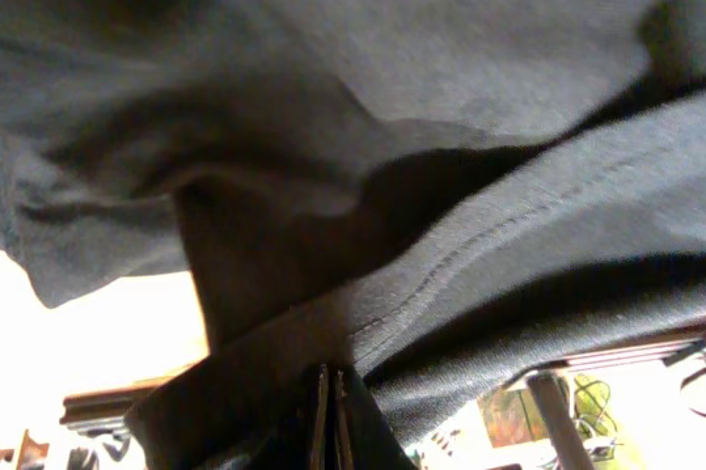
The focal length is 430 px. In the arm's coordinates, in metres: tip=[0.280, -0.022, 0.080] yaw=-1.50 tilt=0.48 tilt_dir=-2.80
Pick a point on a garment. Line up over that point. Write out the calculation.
Garment: pixel (449, 169)
Going straight down, the gripper lands at: (299, 154)
Gap right in the picture ≈ 0.052 m
Gap up in the picture ≈ -0.010 m
Picture right, in the arm's axes = (cos(yaw), sin(yaw)) = (cos(-1.50), sin(-1.50)) = (0.071, -0.997)
Picture up, in the arm's axes = (-sin(yaw), cos(yaw)) = (0.997, 0.071)
Move = gap right × picture right + gap up × picture up = 0.052 × (0.071, -0.997) + (-0.010) × (0.997, 0.071) = (-0.006, -0.053) m
Goal = tip + move = (0.280, -0.022) + (-0.006, -0.053) = (0.274, -0.075) m
Distance to move = √((-0.006)² + (-0.053)²) = 0.053 m
Lined up before moving (within 0.02 m)? 0.053 ≥ 0.02, so no
